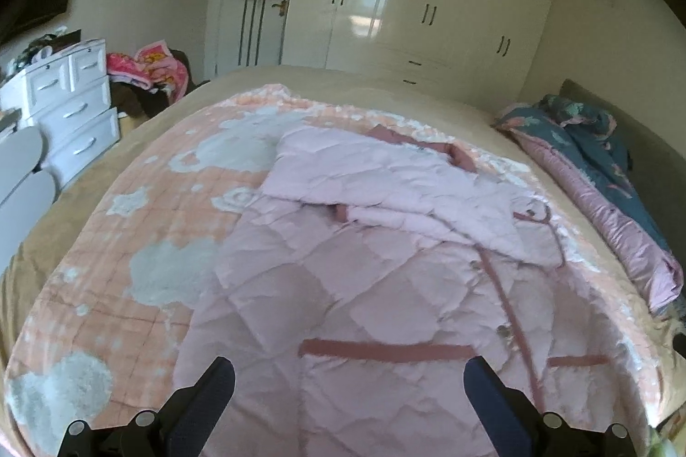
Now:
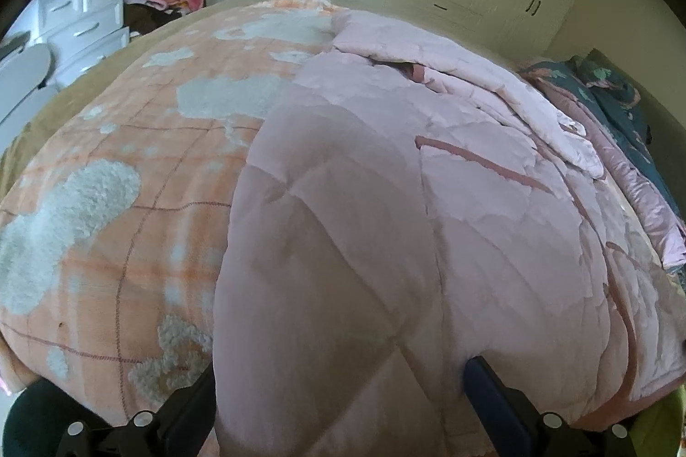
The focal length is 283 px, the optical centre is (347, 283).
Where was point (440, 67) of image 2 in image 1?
[366, 202]
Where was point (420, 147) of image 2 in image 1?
[303, 356]
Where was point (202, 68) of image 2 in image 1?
[152, 227]
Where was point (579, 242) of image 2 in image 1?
hidden
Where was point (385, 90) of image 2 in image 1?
[294, 269]
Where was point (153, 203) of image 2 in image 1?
[123, 399]
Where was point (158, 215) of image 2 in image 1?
[127, 411]
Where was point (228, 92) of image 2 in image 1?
[169, 269]
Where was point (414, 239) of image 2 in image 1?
out of view
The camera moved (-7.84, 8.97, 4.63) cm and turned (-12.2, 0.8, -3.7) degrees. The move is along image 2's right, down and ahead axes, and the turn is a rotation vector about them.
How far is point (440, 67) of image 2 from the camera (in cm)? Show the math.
Match in image 1: (366, 202)
Lens distortion: too large to triangulate
Depth by eye ≈ 22.6 cm
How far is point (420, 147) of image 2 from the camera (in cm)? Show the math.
Match in image 1: (303, 356)
Lens distortion: too large to triangulate
Depth by eye ≈ 15.0 cm
